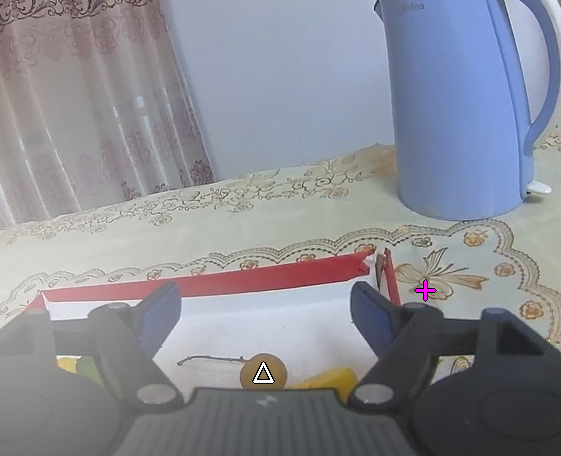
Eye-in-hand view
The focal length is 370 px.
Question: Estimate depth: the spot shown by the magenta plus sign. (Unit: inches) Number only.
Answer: 10.1

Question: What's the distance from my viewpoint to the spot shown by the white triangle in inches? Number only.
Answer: 7.8

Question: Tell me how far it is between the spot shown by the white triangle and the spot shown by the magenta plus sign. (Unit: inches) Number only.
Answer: 5.3

